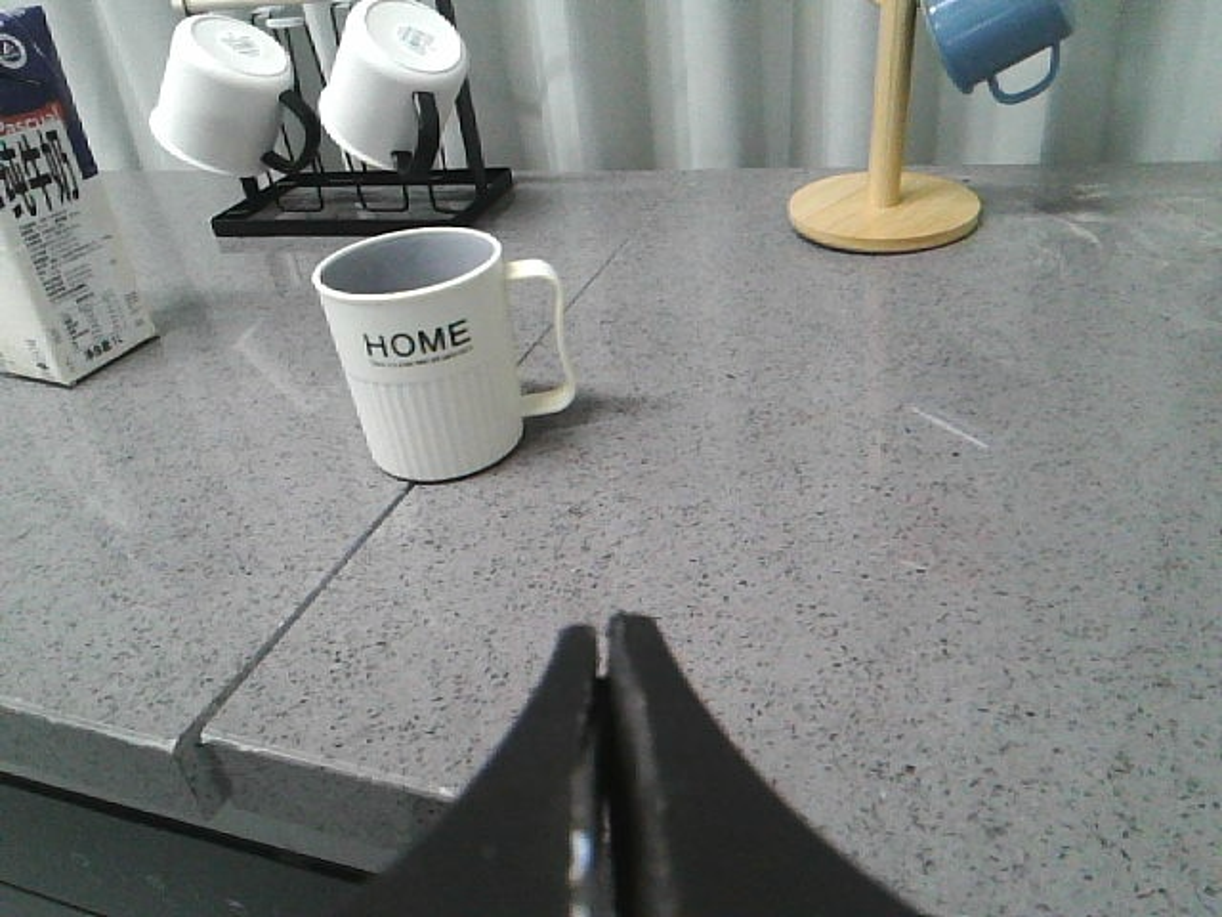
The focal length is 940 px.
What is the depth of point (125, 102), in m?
0.999
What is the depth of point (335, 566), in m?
0.391
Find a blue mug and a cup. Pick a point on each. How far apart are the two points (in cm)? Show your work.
Blue mug: at (982, 37), depth ≈ 55.0 cm
Cup: at (413, 297), depth ≈ 38.2 cm
Difference across the image ≈ 34.4 cm
Depth difference = 55.0 - 38.2 = 16.8 cm
Total distance = sqrt(difference across the image^2 + depth difference^2) = sqrt(34.4^2 + 16.8^2) = 38.3 cm
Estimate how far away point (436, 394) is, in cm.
40.8
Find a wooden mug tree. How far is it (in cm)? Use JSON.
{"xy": [884, 209], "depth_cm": 63.7}
